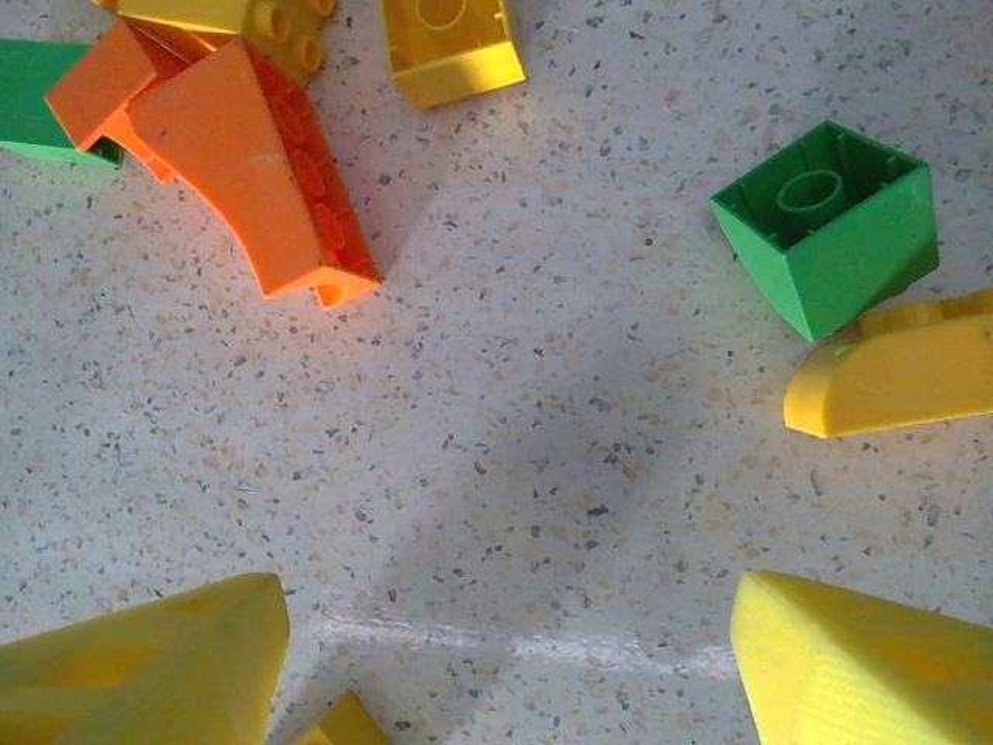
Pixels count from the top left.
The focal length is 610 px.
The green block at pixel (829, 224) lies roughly 0.096m from the fingertips.
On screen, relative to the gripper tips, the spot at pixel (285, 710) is lower.
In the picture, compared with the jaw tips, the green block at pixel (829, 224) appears higher.
